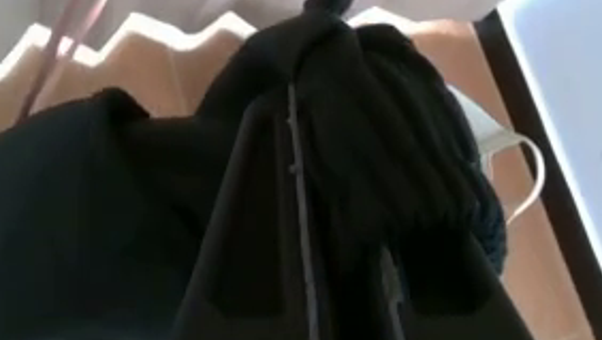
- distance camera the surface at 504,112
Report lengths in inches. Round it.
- Roughly 69 inches from the viewpoint.
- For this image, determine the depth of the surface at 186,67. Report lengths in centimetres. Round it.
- About 144 centimetres.
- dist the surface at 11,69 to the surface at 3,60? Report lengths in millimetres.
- My estimate is 33 millimetres.
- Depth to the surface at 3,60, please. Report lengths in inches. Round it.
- Roughly 49 inches from the viewpoint.
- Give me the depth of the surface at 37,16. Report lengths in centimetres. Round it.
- About 124 centimetres from the camera.
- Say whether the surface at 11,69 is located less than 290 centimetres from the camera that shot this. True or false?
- true
